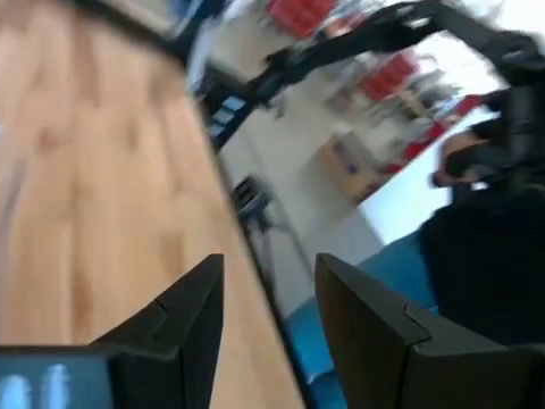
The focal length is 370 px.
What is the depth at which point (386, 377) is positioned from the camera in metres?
0.07

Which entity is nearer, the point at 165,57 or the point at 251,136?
the point at 165,57

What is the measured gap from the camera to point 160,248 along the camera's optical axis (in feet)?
1.26

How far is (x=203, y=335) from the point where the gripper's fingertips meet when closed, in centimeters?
4.1

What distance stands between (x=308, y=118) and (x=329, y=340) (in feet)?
15.77

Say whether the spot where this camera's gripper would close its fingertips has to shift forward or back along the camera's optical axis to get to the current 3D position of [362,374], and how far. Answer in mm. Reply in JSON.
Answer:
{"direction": "back", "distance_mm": 32}

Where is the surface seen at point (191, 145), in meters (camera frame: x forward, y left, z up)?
(0.577, 0.130, 0.093)

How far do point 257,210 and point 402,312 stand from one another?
0.44 metres

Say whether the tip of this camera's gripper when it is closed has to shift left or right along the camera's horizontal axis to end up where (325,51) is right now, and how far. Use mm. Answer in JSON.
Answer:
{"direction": "right", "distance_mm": 118}

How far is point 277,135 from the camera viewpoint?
3563 millimetres

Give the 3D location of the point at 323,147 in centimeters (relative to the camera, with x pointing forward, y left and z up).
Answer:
(394.7, -52.1, 60.4)

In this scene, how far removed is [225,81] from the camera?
868 mm

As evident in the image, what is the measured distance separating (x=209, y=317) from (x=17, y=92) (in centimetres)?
44.3

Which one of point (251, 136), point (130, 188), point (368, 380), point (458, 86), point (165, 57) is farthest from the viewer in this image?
point (458, 86)

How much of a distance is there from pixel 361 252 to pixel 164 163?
2.68 meters

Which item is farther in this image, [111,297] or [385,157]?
[385,157]

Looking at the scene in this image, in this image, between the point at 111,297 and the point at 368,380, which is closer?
the point at 368,380

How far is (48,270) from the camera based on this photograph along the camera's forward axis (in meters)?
0.28

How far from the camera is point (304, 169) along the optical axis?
11.240 ft

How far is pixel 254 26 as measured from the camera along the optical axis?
5.13 m

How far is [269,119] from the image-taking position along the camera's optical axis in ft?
12.23

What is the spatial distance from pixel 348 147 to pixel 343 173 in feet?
0.86

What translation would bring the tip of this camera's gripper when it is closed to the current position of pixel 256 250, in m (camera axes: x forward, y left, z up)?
(0.393, 0.024, -0.043)

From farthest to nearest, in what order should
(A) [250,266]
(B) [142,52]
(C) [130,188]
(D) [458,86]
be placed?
(D) [458,86]
(B) [142,52]
(A) [250,266]
(C) [130,188]

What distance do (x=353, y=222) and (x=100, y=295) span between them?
3177 millimetres

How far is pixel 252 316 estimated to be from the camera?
41.2cm

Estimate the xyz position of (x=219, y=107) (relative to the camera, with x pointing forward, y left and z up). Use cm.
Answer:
(90.1, 13.2, 23.9)
